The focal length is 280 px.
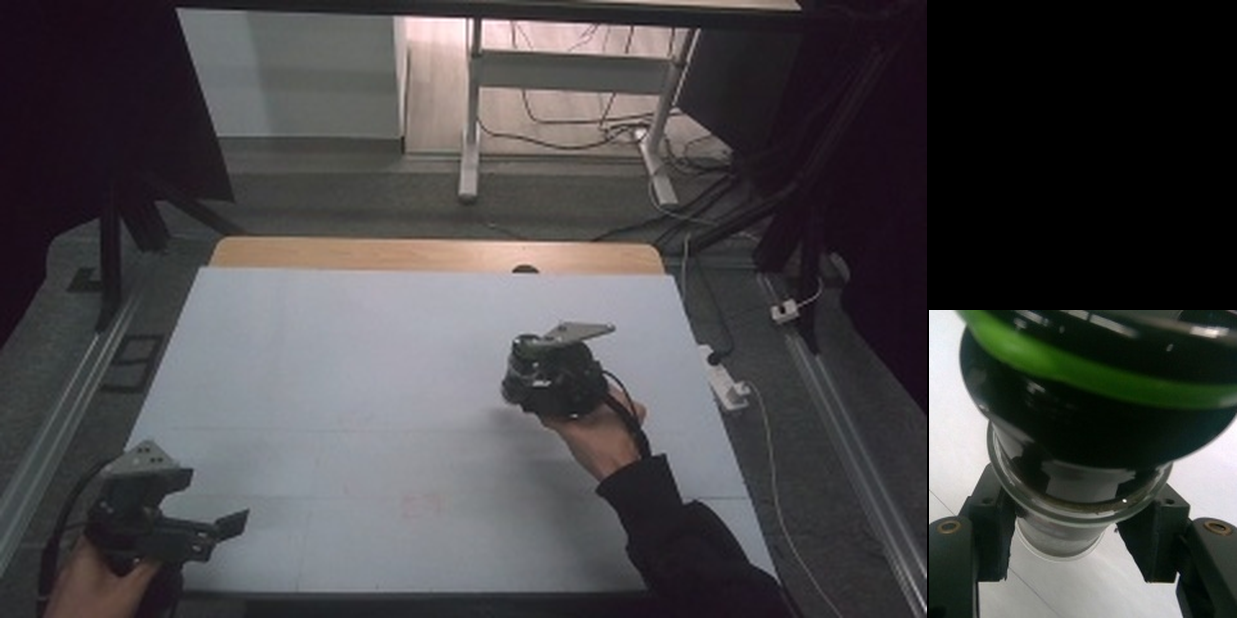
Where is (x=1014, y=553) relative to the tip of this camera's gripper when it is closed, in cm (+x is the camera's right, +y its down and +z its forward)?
(-3.3, 4.8, 5.4)

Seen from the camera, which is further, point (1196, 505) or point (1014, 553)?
point (1196, 505)

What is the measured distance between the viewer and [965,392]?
0.735 feet

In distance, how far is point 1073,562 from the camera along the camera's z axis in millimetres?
168

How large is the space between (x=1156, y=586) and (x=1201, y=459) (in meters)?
0.097

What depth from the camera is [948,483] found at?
18.3 centimetres

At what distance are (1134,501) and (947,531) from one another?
4.5cm

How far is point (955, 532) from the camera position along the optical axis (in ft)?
0.199

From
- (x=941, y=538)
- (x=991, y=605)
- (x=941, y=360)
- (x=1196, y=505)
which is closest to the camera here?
(x=941, y=538)

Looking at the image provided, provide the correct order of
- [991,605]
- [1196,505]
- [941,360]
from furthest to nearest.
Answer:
[941,360], [1196,505], [991,605]

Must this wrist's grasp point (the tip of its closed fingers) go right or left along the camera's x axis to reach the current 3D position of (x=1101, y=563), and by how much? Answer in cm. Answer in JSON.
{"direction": "right", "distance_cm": 1.9}

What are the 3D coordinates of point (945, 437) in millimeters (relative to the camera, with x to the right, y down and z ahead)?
(-105, -20, 200)

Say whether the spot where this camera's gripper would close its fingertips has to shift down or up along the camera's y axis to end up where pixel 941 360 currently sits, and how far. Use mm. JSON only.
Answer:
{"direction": "up", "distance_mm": 102}

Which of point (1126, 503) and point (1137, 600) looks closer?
point (1126, 503)

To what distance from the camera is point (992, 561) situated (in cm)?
7.0

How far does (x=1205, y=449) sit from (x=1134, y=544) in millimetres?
155

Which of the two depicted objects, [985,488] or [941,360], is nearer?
[985,488]

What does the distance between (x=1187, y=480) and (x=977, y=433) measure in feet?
0.512

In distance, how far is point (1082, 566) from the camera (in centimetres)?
16.8

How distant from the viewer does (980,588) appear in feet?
0.505

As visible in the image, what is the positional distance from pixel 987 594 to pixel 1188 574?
123mm

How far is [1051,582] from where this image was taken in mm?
161

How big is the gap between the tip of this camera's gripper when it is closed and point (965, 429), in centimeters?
12.9

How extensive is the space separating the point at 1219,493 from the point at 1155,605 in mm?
88

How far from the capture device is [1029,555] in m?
0.167

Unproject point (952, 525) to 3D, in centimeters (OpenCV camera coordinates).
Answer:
(-3.1, 1.5, 6.3)

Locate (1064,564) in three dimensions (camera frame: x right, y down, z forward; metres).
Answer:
(-0.011, 0.060, 0.167)
